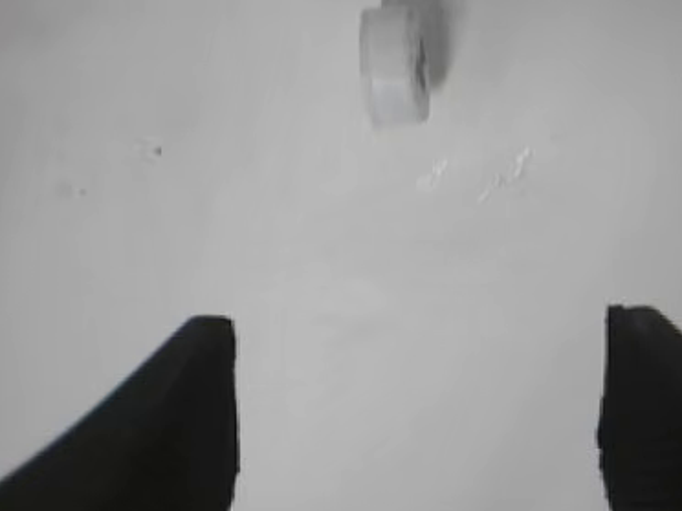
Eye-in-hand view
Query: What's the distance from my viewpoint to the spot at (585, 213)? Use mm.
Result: about 235 mm
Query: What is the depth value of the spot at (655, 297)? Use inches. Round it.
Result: about 9 in
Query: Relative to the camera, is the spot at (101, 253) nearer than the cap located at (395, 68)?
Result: no
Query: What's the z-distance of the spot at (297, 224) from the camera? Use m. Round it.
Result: about 0.26 m
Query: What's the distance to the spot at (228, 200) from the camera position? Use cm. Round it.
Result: about 26 cm
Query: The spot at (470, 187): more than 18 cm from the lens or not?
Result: yes
